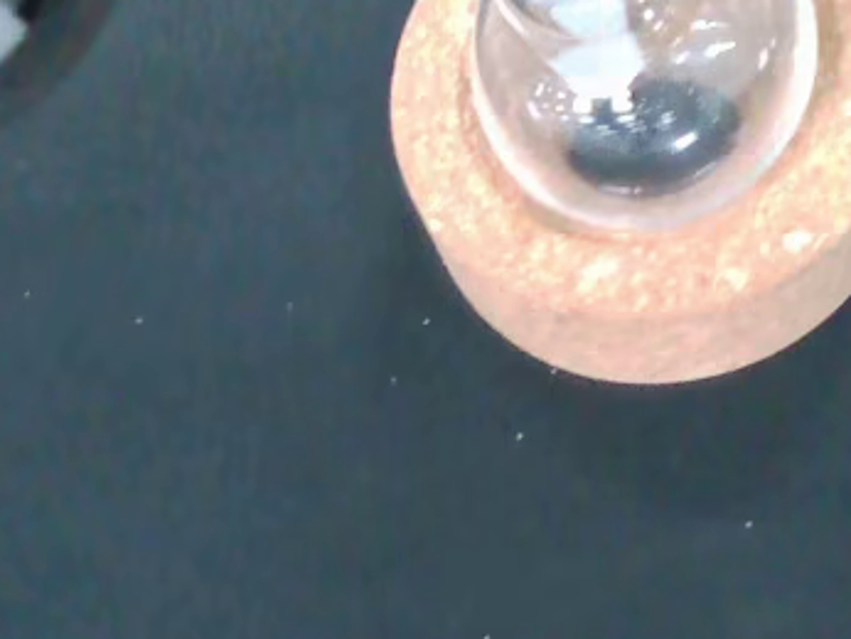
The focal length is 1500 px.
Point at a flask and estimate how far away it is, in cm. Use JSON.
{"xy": [643, 55], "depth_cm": 19.9}
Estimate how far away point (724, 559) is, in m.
0.23
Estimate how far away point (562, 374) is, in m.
0.24
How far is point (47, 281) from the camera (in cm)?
26.8
